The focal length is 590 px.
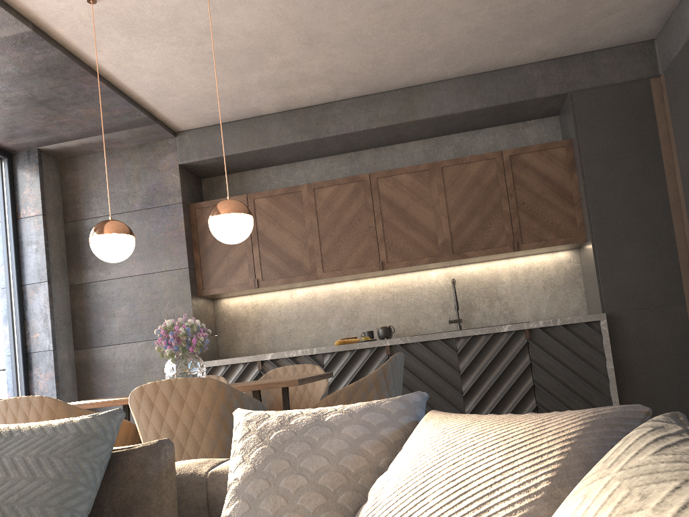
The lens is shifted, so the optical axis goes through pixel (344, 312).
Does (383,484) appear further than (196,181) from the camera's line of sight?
No

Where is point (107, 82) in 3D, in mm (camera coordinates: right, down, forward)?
(-1732, -1687, 4350)

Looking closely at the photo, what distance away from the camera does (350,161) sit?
559 cm

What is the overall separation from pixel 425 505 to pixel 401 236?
4221 millimetres

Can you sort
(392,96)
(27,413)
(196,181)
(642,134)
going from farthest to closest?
(196,181) → (392,96) → (642,134) → (27,413)

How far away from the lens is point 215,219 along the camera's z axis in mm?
3084

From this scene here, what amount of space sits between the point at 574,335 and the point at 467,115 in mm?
2032

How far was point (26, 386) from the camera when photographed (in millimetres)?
5129

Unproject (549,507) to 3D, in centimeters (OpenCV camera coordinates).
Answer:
(31, 29, 90)

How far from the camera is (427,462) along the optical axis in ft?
3.64

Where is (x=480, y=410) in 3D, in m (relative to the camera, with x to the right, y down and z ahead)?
(1.07, 0.77, 4.71)

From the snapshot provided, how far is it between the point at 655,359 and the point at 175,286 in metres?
4.02

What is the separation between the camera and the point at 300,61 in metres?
4.40

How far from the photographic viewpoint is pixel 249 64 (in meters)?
4.36

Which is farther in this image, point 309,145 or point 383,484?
point 309,145

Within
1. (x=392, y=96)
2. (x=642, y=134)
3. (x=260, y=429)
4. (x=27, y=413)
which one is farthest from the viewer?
(x=392, y=96)

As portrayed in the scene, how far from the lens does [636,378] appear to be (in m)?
4.56

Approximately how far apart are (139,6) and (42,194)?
2.39 metres

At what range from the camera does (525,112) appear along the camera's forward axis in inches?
201

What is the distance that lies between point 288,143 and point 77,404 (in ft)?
10.3

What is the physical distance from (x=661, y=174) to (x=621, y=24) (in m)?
1.16

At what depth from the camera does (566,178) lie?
489cm

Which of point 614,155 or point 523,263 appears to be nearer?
point 614,155
